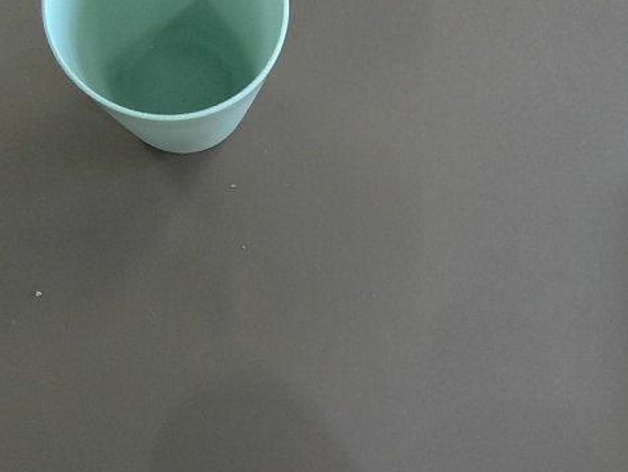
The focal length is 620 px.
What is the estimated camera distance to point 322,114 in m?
0.283

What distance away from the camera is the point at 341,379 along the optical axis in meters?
0.270

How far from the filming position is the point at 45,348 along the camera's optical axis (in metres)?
0.253

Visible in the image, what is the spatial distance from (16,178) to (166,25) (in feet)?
0.300

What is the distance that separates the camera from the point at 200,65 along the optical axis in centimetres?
27.5

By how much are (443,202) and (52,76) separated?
184mm

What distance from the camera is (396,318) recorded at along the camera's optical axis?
0.277m

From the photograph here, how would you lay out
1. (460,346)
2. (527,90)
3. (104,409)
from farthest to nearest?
(527,90)
(460,346)
(104,409)

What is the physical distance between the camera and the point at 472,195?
289 mm

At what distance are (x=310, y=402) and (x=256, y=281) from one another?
0.187ft

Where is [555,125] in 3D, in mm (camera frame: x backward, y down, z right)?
(-300, -53, 117)

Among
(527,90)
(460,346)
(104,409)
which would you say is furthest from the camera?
(527,90)

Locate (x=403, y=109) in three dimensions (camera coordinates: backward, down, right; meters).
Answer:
(-0.289, -0.059, 0.042)

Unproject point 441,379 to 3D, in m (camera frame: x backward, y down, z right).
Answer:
(-0.277, 0.064, 0.057)

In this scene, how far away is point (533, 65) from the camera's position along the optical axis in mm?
302

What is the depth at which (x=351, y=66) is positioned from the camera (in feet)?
0.944

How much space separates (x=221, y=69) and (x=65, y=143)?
2.98 inches

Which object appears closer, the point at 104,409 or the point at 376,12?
the point at 104,409

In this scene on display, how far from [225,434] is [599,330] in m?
0.177

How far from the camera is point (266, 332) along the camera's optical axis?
0.877 feet

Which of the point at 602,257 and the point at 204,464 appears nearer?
the point at 204,464

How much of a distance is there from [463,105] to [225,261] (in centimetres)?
13.4

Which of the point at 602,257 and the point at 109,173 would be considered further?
the point at 602,257
